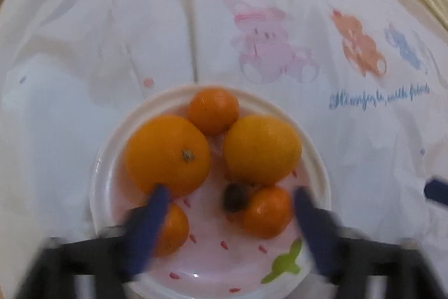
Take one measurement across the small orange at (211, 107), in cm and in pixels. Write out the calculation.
Actual size ≈ 3.8 cm
Endpoints: (196, 93), (230, 125)
Size in pixels = √((230 - 196)² + (125 - 93)²) = 47 px
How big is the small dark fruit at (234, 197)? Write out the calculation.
Actual size ≈ 2.4 cm
Endpoints: (234, 212), (236, 182)
Size in pixels = √((236 - 234)² + (212 - 182)²) = 30 px
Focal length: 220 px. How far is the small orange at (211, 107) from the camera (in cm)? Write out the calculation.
Distance from the camera = focal length × actual size / size in pixels = 220 × 3.8 / 47 = 17.8 cm
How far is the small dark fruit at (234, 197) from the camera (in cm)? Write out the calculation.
Distance from the camera = focal length × actual size / size in pixels = 220 × 2.4 / 30 = 17.6 cm
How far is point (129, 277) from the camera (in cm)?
6.4
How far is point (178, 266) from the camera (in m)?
0.150
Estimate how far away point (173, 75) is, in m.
0.211
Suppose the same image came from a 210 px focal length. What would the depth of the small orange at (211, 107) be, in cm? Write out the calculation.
Distance from the camera = focal length × actual size / size in pixels = 210 × 3.8 / 47 = 17.0 cm
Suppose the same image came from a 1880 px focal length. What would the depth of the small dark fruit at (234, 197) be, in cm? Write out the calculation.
Distance from the camera = focal length × actual size / size in pixels = 1880 × 2.4 / 30 = 150.4 cm
